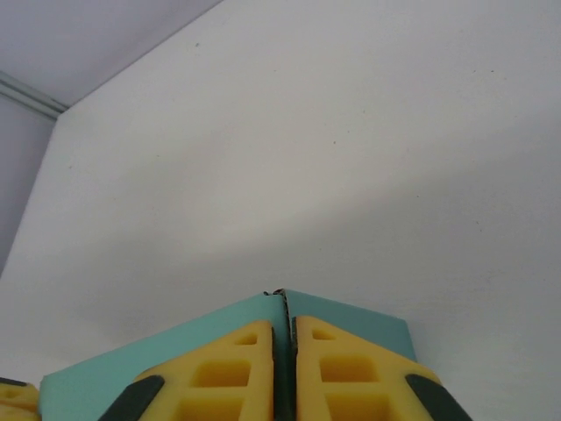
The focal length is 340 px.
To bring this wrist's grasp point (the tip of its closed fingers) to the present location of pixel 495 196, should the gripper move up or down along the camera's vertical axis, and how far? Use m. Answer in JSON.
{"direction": "up", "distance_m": 0.042}

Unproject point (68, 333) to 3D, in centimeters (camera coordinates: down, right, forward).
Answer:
(13.0, -22.4, 35.6)

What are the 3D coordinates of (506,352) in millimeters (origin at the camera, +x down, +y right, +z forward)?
(57, 90, 136)

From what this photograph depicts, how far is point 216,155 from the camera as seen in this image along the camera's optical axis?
11.70 inches

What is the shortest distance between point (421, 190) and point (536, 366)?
8.9 centimetres

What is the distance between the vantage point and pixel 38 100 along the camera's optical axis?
2.138ft

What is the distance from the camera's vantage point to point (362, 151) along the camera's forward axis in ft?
0.683

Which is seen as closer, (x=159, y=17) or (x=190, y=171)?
(x=190, y=171)

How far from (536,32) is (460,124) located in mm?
55

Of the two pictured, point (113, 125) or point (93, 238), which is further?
point (113, 125)

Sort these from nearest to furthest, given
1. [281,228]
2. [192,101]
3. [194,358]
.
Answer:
[194,358] → [281,228] → [192,101]

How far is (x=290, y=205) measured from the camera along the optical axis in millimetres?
229

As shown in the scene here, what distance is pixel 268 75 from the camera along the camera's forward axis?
0.950ft

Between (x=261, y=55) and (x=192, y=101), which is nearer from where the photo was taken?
(x=261, y=55)

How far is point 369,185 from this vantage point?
198 millimetres

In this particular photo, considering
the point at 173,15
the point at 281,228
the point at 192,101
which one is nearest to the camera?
the point at 281,228

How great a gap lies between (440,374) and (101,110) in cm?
55.6

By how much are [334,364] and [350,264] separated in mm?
121

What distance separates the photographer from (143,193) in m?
0.355

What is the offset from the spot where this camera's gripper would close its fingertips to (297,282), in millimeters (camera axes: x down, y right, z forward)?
(8, 8, 112)

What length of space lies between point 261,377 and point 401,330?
0.111m

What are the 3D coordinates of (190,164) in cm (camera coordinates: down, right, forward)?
(-4.2, -8.5, 31.8)

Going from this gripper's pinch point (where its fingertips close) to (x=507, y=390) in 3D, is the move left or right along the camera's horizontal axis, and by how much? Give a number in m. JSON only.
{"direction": "right", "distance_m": 0.087}

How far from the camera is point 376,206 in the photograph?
0.191 m

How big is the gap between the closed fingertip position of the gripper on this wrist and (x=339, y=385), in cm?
3.5

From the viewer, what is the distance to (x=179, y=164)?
1.081 feet

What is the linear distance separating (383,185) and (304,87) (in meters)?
0.110
